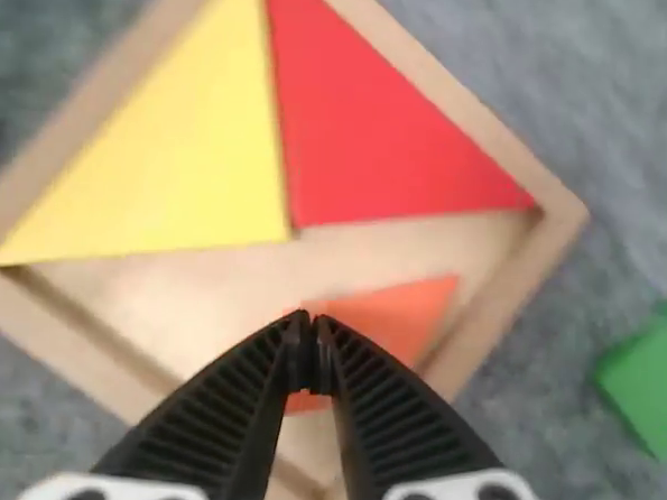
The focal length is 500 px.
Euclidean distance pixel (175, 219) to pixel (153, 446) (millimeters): 60
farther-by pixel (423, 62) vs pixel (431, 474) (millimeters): 57
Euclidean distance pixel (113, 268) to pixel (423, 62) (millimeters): 97
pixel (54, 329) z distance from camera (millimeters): 124
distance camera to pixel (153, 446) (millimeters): 84
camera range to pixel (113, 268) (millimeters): 130
